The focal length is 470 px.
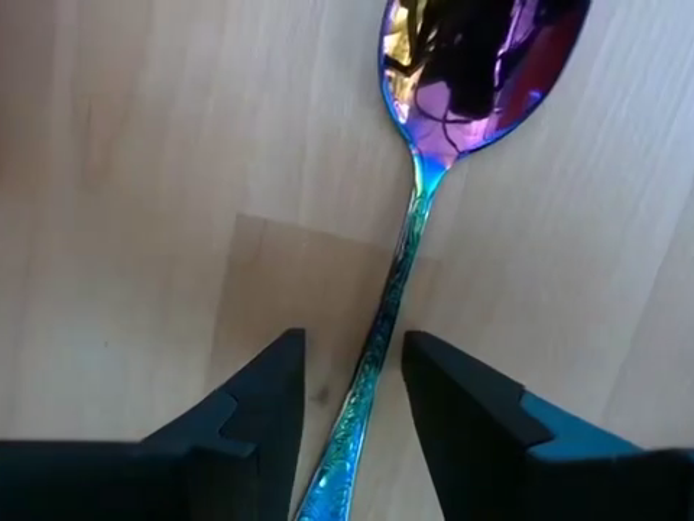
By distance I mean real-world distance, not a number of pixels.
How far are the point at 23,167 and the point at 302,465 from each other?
96 millimetres

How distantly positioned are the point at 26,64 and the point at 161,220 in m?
0.044

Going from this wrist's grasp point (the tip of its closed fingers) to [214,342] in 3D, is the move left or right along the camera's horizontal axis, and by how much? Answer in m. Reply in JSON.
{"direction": "left", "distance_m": 0.033}

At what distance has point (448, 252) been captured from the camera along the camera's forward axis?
4.18 inches

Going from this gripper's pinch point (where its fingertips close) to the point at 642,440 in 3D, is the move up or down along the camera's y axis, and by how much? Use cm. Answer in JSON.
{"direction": "down", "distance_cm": 2.3}

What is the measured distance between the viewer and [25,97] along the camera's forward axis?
0.321ft

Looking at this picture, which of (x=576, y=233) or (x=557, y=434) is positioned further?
(x=576, y=233)

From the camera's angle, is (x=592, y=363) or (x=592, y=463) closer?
(x=592, y=463)

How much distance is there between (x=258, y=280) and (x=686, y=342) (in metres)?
0.099

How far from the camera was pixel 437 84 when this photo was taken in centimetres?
9.6

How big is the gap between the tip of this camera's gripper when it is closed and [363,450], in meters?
0.027

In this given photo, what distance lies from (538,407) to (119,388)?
9.5 cm

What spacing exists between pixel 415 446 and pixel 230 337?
0.169ft

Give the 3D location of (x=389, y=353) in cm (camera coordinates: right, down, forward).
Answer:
(1.0, 2.2, 10.9)

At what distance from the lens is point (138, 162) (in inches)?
3.99

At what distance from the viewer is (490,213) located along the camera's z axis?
0.344ft

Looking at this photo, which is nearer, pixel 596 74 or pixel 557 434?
pixel 557 434

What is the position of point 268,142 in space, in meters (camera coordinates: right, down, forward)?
(-0.017, -0.026, 0.101)

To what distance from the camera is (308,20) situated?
9.7 cm

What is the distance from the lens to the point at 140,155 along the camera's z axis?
0.332 ft

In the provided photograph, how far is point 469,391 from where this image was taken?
7.5 cm

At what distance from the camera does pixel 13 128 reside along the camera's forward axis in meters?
0.099

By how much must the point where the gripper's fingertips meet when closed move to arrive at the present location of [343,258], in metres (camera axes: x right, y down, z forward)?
(-0.003, -0.021, -0.004)

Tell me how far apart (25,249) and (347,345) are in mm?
79

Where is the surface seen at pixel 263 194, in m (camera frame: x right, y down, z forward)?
(-0.019, -0.015, 0.103)
